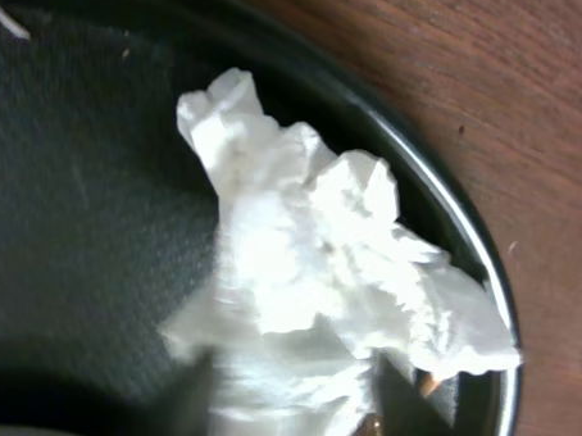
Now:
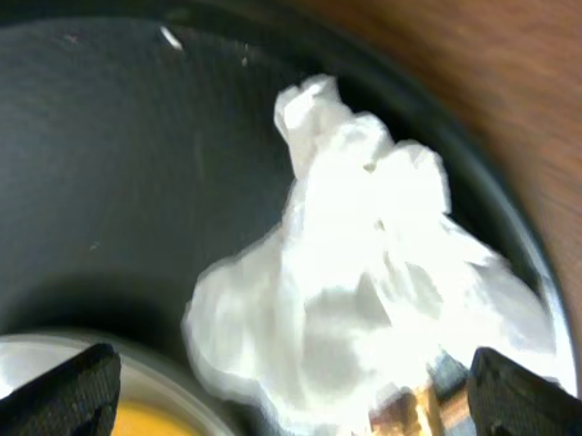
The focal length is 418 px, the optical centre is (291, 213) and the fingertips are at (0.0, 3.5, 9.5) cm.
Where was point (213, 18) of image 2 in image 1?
out of view
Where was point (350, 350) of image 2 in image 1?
[318, 400]
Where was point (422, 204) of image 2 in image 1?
[376, 216]
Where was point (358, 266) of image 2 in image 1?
[309, 301]
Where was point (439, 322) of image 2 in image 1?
[401, 337]
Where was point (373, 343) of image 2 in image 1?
[338, 386]
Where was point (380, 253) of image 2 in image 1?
[330, 277]
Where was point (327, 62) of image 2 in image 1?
[238, 50]
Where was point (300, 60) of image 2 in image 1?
[202, 49]
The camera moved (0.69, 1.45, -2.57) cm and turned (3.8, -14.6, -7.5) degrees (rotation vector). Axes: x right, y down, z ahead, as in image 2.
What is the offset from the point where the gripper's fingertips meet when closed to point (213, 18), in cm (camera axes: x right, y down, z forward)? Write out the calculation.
Match in image 1: out of view, so can't triangulate
Estimated depth ≈ 13.2 cm
Right of the camera = (x - centre x) * depth / focal length = (213 - 291) * 13.2 / 418 = -2.5 cm
Down from the camera = (y - centre y) * depth / focal length = (18 - 213) * 13.2 / 418 = -6.2 cm
Offset = (right, down, depth) - fingertips = (-2.5, -6.2, 13.2) - (0.0, 3.5, 9.5) = (-2.5, -9.7, 3.7) cm
If I closed now, would that point be between the fingertips? no
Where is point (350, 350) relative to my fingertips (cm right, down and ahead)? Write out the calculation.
Match in image 1: (318, 400)
Lens distortion: small
Corrected for the turn = (318, 400) rotated by (-3.8, 14.6, 7.5) degrees = (403, 453)
Disparity in y = 453 - 350 = 103 px
Pixels from centre = 453 - 213 = 240 px
Depth = (focal length * move down - pixels from centre * move ahead) / disparity = (418 * 1.45 - 240 * (-2.57)) / 103 = (606.1 - (-616.8)) / 103 = 1222.9 / 103 = 11.9 cm
Right of the camera = (x - centre x) * depth / focal length = (350 - 291) * 11.9 / 418 = 1.7 cm
Down from the camera = (y - centre y) * depth / focal length = (350 - 213) * 11.9 / 418 = 3.9 cm
Offset = (right, down, depth) - fingertips = (1.7, 3.9, 11.9) - (0.0, 3.5, 9.5) = (1.7, 0.4, 2.4) cm
If I closed now, would that point be between the fingertips? no
